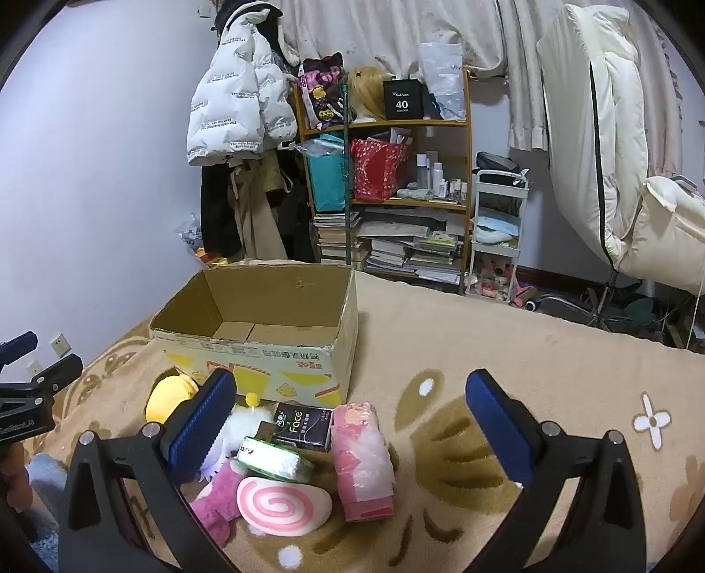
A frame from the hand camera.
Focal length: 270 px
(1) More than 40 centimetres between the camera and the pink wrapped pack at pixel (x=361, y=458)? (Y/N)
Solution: N
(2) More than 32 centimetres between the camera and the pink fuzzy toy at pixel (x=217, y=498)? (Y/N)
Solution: N
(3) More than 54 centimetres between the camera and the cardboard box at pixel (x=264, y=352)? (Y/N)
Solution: N
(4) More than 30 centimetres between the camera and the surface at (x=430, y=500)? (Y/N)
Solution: N
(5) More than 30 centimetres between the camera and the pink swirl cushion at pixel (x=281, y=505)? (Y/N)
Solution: N
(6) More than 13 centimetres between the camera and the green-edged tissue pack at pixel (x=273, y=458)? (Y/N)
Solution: Y
